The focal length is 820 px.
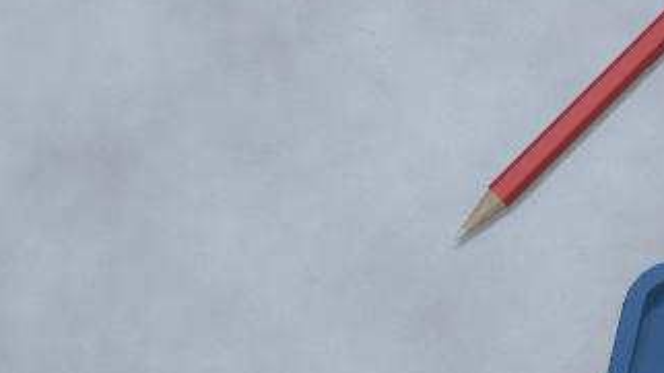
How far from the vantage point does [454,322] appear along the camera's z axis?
0.210 m

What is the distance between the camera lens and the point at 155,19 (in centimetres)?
25.6

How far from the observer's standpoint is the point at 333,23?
0.779 ft

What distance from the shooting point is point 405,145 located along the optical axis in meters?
0.224

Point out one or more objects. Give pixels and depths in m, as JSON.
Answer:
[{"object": "pencil", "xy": [646, 50], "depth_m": 0.202}]

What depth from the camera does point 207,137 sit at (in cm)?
24.3

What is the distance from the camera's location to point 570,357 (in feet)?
0.656
